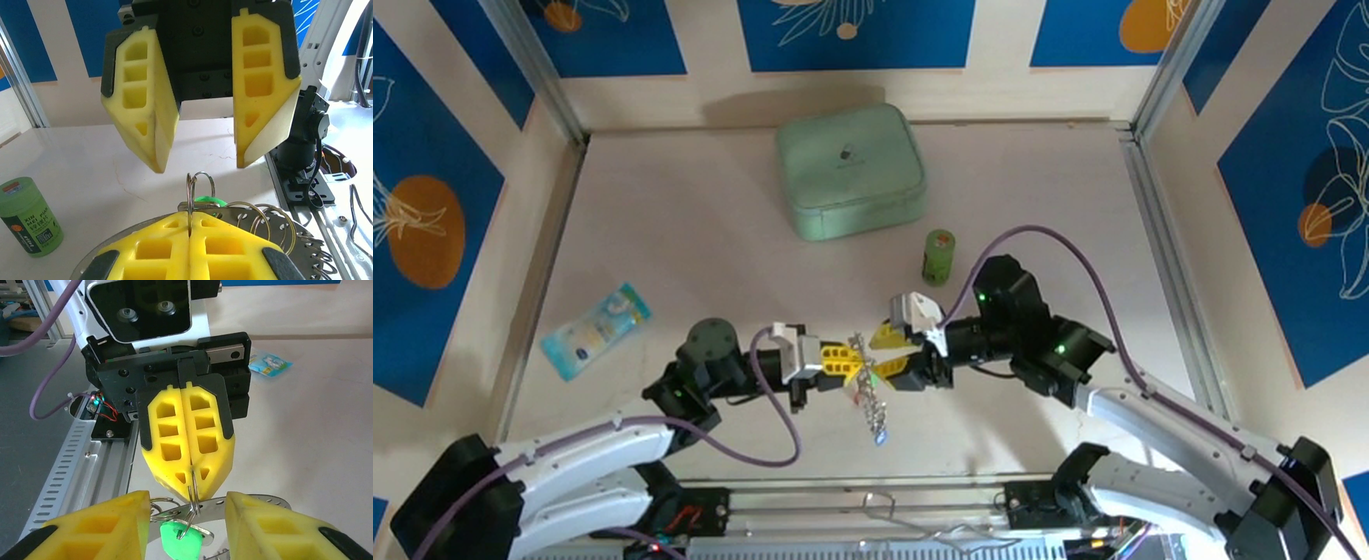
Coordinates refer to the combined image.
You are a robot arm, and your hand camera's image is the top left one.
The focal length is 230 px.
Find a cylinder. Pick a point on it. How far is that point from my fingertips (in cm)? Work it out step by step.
Where the fingertips would meet: pixel (190, 225), depth ≈ 9.4 cm
Cylinder: pixel (28, 217), depth ≈ 28.9 cm
Ahead = object depth - fingertip depth = 28.9 - 9.4 = 19.5 cm
Right of the fingertips ≈ -20.4 cm
Down from the fingertips ≈ 6.4 cm
Total distance = sqrt(ahead^2 + right^2 + down^2) = sqrt(19.5^2 + (-20.4)^2 + 6.4^2) = 28.9 cm
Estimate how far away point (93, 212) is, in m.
0.385
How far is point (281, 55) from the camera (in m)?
0.090
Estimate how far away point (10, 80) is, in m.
0.718
